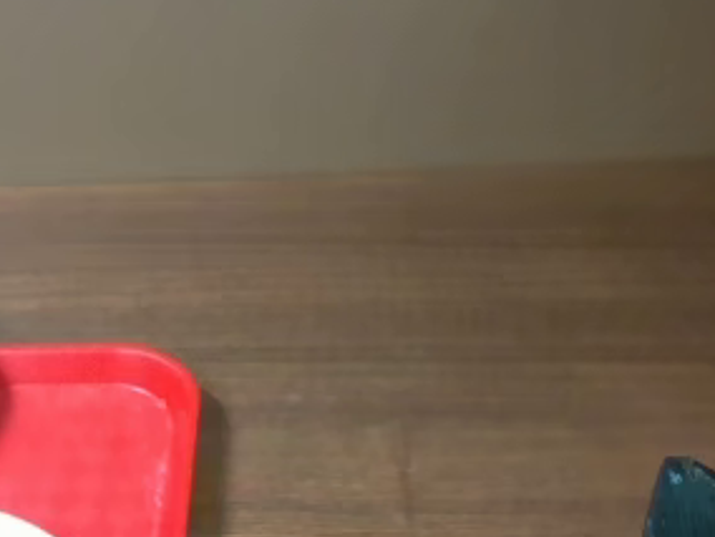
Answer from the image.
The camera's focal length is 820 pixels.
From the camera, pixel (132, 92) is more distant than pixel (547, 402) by 0.173 m.
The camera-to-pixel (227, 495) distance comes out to 0.342 m.
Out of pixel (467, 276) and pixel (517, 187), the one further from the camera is pixel (517, 187).
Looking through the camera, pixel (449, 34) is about 0.580 m away.
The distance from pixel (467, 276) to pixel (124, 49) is 0.285 m.
